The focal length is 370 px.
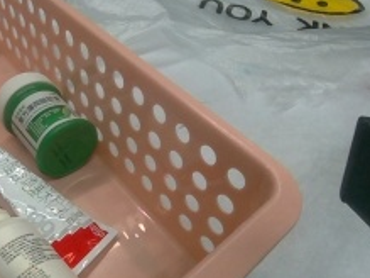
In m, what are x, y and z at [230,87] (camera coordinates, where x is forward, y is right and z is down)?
(0.301, 0.035, -0.041)

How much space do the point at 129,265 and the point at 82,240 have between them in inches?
1.06

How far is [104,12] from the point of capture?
354 mm

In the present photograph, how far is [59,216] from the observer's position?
0.182 meters

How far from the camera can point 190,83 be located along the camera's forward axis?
11.69 inches

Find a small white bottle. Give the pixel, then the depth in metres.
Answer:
[26, 277], 0.140 metres

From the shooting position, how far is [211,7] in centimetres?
38.8

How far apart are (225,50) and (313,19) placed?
12.4cm

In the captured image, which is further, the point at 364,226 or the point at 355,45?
the point at 355,45

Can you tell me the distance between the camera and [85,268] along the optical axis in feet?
0.565

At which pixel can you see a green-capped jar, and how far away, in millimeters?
(48, 124), 191 millimeters

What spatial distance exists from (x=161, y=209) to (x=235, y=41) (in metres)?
0.209

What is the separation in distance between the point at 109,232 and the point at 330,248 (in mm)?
122

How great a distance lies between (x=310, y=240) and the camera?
0.694 ft

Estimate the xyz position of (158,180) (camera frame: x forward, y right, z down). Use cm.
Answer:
(18.4, -1.4, 2.1)

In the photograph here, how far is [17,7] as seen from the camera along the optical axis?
0.229 meters

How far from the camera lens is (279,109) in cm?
28.8

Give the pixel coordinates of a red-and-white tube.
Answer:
(41, 204)

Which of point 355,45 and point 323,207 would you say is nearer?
point 323,207
